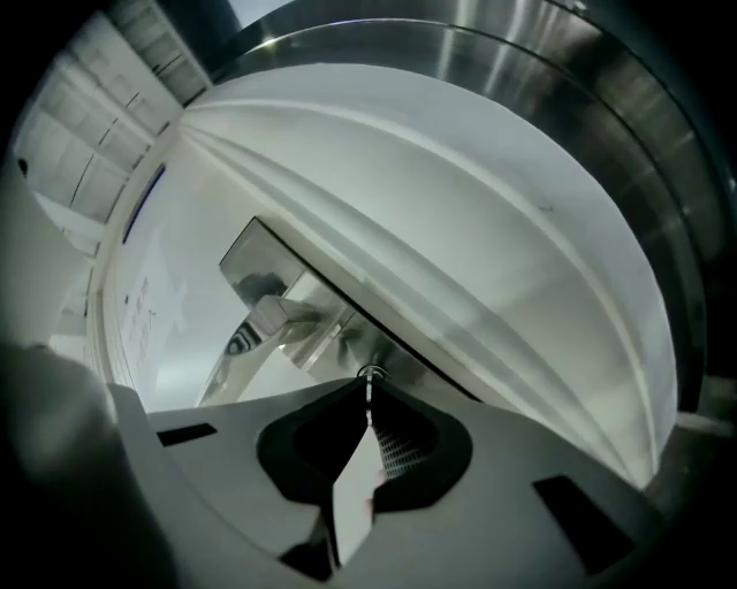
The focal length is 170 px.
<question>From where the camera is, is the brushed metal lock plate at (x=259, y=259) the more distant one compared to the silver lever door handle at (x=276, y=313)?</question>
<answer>Yes</answer>
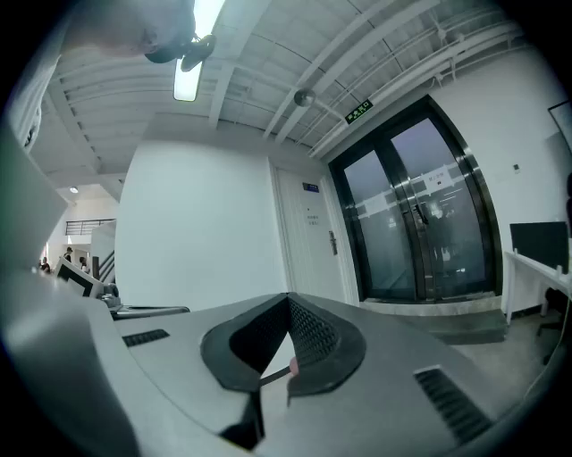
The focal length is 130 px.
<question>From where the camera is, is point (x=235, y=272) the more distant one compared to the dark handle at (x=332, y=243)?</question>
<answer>No</answer>
